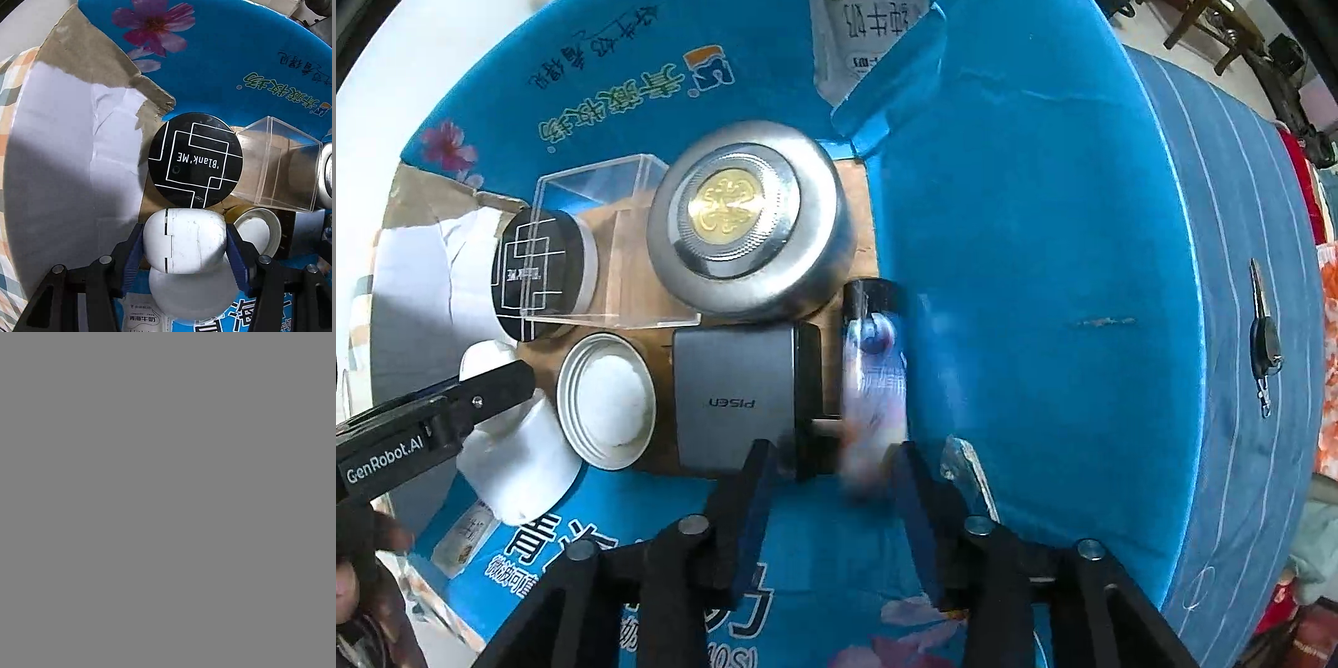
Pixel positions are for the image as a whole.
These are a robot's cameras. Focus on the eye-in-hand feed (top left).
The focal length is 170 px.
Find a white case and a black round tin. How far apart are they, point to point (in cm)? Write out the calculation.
White case: pixel (185, 240), depth ≈ 9.7 cm
Black round tin: pixel (195, 160), depth ≈ 12.5 cm
Gap in the image plane ≈ 5.1 cm
Depth gap = 12.5 − 9.7 = 2.8 cm
Total distance = √(gap in the image plane² + depth gap²) = √(5.1² + 2.8²) = 5.8 cm
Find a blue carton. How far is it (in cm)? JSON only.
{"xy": [238, 62], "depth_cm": 9.3}
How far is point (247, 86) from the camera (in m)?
0.113
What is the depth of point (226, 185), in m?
0.132
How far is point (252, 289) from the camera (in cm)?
5.8
